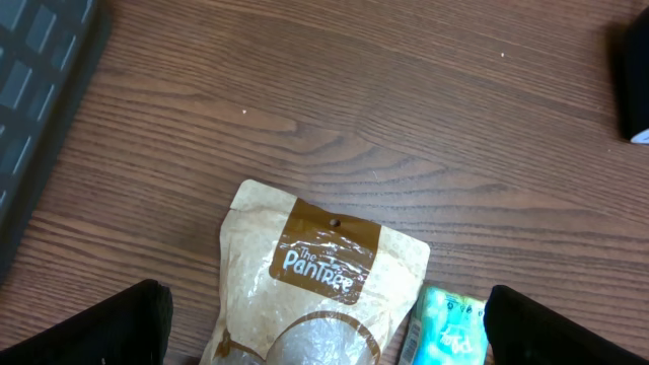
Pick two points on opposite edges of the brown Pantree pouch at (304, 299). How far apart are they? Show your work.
True size ≈ 13.3 cm
Edges: (220, 270), (394, 331)
Size in pixels = √((394 - 220)² + (331 - 270)²) = 184 px
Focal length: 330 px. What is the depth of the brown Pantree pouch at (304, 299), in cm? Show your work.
Depth = focal length · true size / size in pixels = 330 · 13.3 / 184 = 23.9 cm
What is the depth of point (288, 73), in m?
0.279
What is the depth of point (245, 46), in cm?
27.9
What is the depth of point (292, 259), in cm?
22.6
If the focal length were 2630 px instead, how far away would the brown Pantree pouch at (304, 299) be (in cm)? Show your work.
Depth = focal length · true size / size in pixels = 2630 · 13.3 / 184 = 190.1 cm
